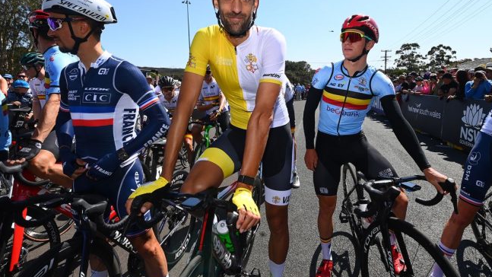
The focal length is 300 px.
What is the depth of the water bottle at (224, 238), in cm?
163.0
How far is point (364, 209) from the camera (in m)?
2.83
